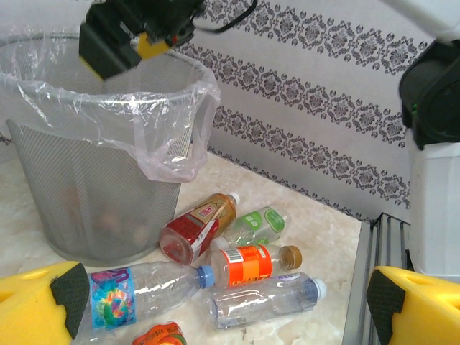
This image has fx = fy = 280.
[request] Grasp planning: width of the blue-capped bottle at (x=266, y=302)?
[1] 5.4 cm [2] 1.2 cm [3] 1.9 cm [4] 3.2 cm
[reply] 1
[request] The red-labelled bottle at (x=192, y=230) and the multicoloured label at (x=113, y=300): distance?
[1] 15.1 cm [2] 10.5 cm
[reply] 1
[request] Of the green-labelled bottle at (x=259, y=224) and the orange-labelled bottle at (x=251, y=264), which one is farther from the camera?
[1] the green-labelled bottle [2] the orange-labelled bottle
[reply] 1
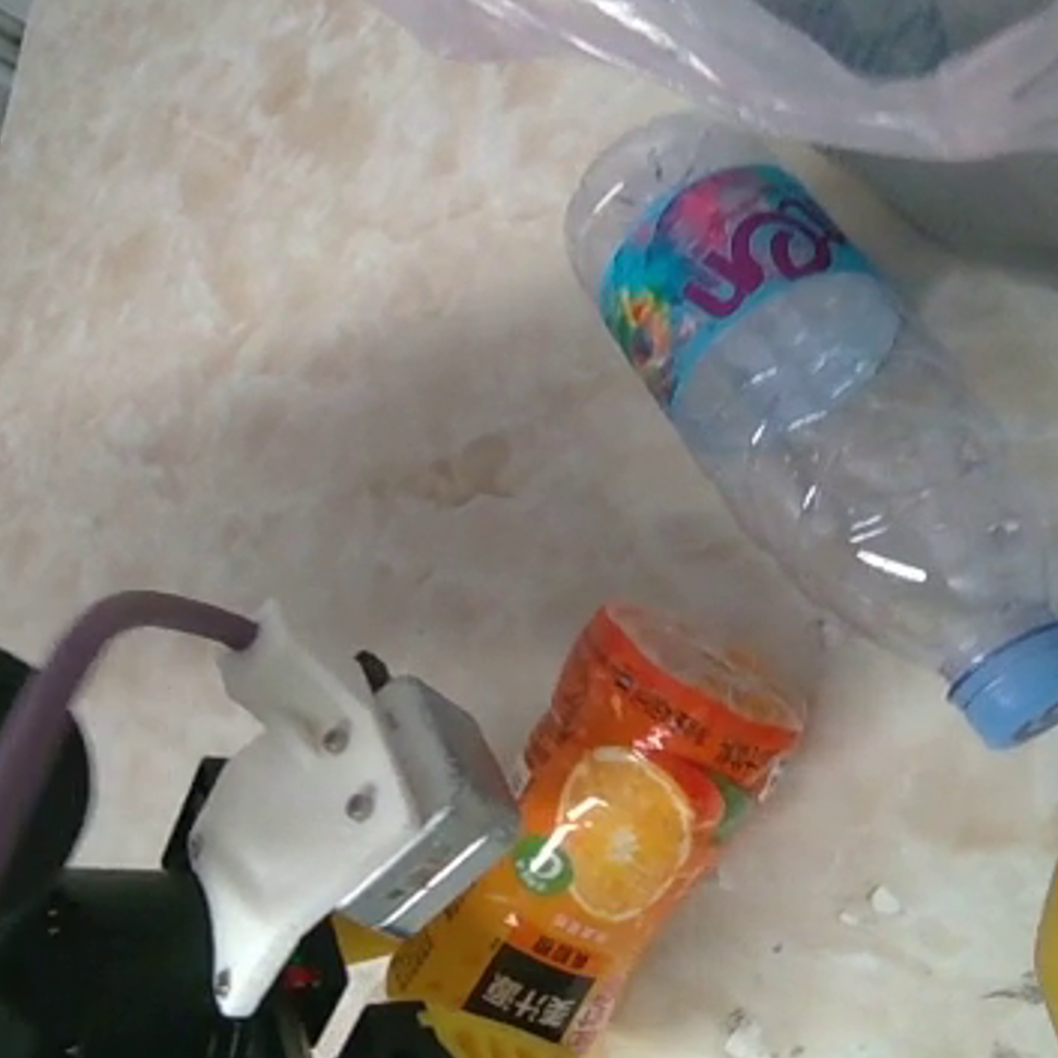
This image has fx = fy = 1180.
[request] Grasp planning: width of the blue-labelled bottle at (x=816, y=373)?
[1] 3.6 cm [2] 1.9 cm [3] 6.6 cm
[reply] 3
